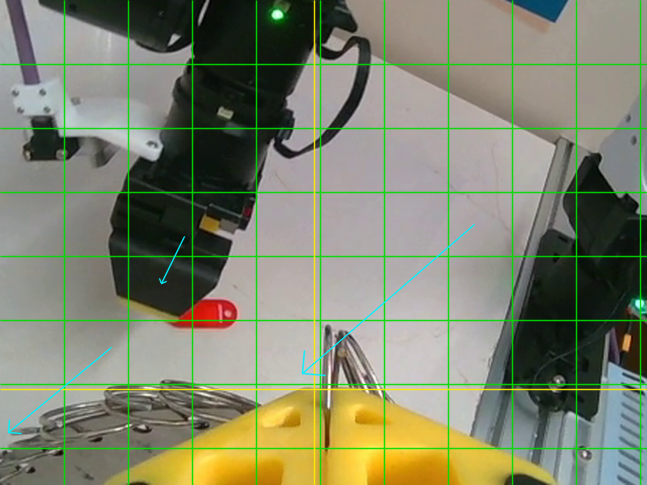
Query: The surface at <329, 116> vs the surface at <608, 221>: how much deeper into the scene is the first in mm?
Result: Approximately 219 mm
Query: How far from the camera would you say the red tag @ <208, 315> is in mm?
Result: Approximately 391 mm
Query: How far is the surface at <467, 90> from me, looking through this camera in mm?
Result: Approximately 742 mm
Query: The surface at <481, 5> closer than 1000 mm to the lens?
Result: Yes
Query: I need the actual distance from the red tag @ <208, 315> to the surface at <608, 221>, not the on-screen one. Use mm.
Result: Approximately 284 mm
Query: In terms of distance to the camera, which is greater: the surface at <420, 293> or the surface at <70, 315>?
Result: The surface at <420, 293>
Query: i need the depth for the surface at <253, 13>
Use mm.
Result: Approximately 245 mm
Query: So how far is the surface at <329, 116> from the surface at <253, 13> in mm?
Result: Approximately 372 mm
